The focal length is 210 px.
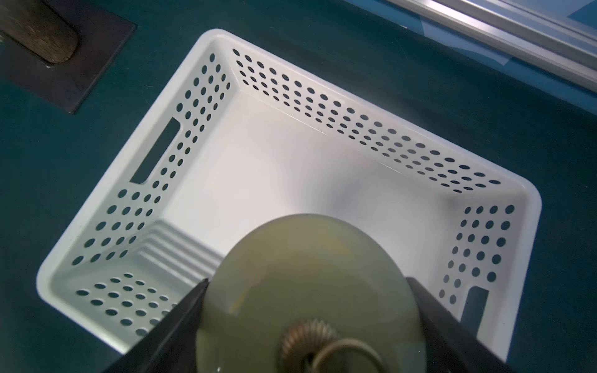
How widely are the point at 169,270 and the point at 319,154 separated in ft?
0.700

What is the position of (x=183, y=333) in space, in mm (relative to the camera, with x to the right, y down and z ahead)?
(-39, 49, 71)

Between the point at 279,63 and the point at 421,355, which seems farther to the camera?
the point at 279,63

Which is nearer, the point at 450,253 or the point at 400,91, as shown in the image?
the point at 450,253

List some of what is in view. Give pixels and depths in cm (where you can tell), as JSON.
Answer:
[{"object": "pale yellow-green tea canister", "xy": [300, 255]}, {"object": "white perforated basket", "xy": [107, 180], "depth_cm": 17.1}]

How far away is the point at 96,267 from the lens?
0.189 meters

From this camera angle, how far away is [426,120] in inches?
11.01

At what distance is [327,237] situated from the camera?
0.263 feet

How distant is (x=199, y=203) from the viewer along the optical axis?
250 millimetres

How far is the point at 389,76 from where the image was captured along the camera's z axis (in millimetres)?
293

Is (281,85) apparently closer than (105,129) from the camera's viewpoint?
Yes

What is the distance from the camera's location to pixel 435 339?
0.069m

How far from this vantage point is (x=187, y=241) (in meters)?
0.240

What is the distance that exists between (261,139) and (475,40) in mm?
303

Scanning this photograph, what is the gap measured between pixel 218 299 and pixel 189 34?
1.141 ft

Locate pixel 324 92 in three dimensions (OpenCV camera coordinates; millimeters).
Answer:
(25, -77, 201)

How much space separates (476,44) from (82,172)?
0.524m

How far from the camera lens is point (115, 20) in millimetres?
294
